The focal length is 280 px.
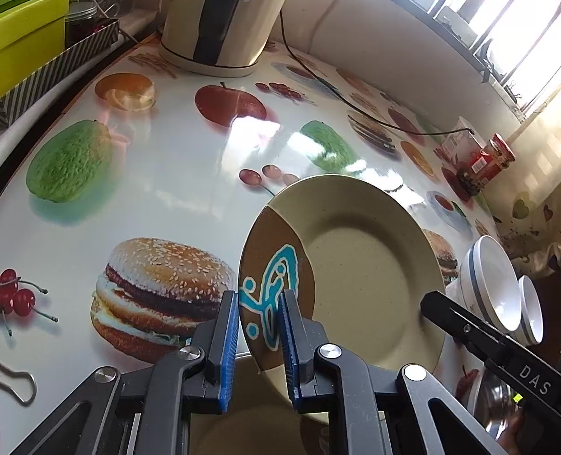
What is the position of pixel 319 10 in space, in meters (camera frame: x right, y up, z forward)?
(0.086, 0.422, 0.415)

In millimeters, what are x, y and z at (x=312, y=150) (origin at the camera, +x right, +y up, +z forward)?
(37, 85, 301)

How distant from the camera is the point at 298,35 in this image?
46.2 cm

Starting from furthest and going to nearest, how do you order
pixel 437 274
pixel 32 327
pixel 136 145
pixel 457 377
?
pixel 457 377, pixel 136 145, pixel 437 274, pixel 32 327

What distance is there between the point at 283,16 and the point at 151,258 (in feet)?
1.692

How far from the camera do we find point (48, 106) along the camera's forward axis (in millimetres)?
202

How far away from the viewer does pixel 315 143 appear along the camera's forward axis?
311 millimetres

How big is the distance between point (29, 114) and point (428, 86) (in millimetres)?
731

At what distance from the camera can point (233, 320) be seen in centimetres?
9.8

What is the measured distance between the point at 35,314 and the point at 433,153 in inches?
25.06

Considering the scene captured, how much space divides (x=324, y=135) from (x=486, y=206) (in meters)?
0.471

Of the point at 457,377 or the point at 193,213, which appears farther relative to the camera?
the point at 457,377

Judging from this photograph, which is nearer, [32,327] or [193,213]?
[32,327]

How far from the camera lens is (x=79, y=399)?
1.89 inches

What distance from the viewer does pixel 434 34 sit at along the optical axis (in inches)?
16.44

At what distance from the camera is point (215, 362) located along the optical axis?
7.2 centimetres

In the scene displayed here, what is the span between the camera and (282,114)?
0.316 m
